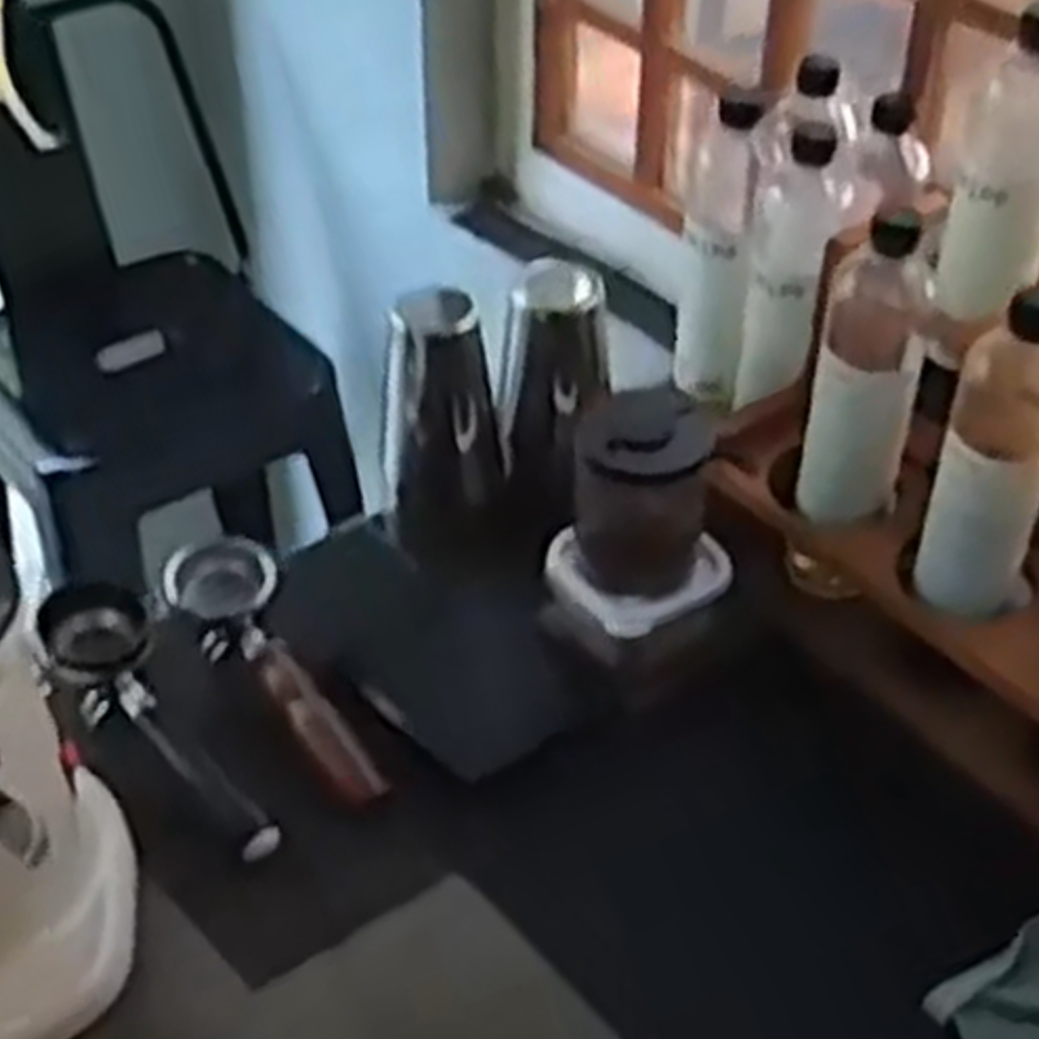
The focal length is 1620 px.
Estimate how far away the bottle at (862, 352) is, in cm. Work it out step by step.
Edge pixels: (898, 213), (836, 529)
Actual size: about 20.6 cm
Size in pixels = sqrt((898 - 836)^2 + (529 - 213)^2) = 322 px
Distance from the camera = focal length * actual size / size in pixels = 1620 * 20.6 / 322 = 103.6 cm
